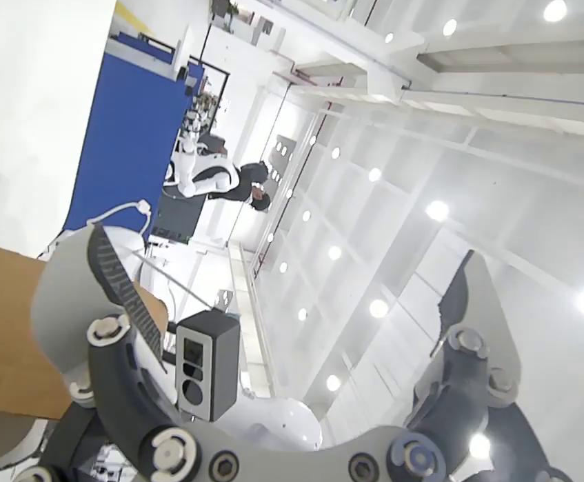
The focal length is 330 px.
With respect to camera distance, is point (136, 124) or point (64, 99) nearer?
point (64, 99)

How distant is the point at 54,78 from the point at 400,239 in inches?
363.96

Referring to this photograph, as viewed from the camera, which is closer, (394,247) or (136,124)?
(136,124)

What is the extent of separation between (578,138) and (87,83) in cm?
830.7

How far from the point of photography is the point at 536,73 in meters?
6.296

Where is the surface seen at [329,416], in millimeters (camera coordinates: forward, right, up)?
(9783, 1133, -5229)

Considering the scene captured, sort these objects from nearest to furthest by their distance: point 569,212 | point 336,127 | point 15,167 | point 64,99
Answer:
point 15,167, point 64,99, point 569,212, point 336,127

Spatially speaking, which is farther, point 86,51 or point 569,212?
point 569,212

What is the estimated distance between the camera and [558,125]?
18.004ft

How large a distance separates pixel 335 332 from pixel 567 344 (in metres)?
5.224

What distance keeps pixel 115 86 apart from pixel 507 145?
8.795 meters

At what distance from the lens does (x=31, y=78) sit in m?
0.312

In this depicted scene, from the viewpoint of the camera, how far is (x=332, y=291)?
968.6cm

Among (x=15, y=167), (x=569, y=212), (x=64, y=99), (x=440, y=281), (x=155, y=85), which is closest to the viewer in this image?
(x=15, y=167)

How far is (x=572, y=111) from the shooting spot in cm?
501.5

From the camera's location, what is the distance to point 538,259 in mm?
6858

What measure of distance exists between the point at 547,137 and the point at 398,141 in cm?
355.8

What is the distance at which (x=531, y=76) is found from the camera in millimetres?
6361

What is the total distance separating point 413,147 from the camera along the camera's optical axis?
9084 mm

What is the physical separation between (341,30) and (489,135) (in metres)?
4.358

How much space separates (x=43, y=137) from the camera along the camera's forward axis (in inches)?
15.00

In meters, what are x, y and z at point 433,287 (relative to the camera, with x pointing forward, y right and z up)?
(8.354, 3.592, -1.173)

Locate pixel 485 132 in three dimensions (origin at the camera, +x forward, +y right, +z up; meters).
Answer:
(8.073, 4.812, 2.698)
